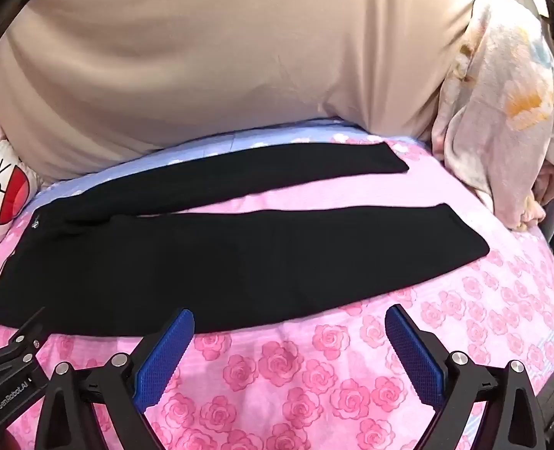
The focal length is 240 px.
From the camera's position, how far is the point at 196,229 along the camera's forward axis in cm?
29.8

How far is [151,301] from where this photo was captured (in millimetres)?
217

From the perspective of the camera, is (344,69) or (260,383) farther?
(344,69)

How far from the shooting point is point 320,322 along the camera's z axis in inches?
8.05

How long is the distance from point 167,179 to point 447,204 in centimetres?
45.1

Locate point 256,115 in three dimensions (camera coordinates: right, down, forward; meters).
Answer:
(-0.048, -0.246, 0.496)

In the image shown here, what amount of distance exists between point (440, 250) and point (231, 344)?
0.893 ft

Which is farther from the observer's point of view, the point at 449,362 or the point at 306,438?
the point at 306,438

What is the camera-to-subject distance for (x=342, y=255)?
258 millimetres

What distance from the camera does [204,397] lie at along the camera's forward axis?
15.1 cm

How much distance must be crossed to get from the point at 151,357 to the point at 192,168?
354mm

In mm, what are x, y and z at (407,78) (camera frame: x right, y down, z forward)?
(304, -362, 432)

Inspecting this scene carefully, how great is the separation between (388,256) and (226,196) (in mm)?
240

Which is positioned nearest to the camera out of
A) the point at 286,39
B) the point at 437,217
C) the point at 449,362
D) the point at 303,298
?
the point at 449,362

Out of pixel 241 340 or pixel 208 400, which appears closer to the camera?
pixel 208 400

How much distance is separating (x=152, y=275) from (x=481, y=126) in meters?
0.671

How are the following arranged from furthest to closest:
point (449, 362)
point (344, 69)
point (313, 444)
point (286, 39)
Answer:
point (344, 69) → point (286, 39) → point (313, 444) → point (449, 362)

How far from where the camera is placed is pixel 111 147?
1.592 feet

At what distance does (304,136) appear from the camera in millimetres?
534

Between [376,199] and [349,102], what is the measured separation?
0.985 feet

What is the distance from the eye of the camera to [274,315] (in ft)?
0.682

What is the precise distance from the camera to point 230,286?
232 millimetres

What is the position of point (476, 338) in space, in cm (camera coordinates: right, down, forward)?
(21.0, 11.6, 16.4)
